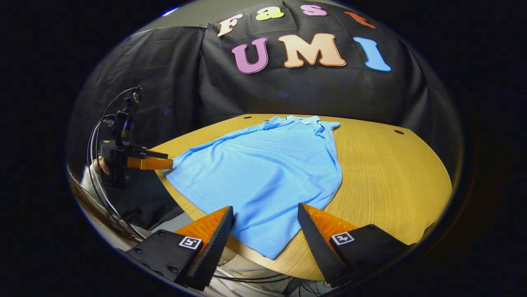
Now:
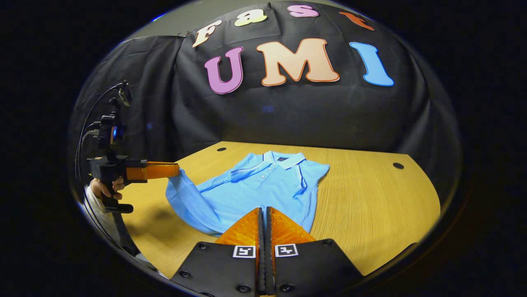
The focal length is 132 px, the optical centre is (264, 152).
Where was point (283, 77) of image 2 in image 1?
[301, 61]
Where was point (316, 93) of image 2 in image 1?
[328, 74]
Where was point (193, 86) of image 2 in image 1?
[220, 67]
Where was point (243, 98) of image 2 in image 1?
[267, 76]
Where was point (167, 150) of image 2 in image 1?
[193, 122]
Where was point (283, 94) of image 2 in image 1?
[301, 74]
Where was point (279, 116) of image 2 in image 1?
[298, 91]
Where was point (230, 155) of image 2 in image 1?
[256, 121]
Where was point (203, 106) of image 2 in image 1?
[230, 84]
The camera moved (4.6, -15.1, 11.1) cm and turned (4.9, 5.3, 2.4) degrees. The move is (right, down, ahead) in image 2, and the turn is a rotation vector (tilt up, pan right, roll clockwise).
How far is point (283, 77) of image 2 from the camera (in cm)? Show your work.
Match in image 1: (301, 61)
Lens distortion: too large to triangulate
Depth ~ 52.3 cm
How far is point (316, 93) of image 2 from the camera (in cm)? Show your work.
Match in image 1: (328, 74)
Lens distortion: too large to triangulate
Depth ~ 49.8 cm
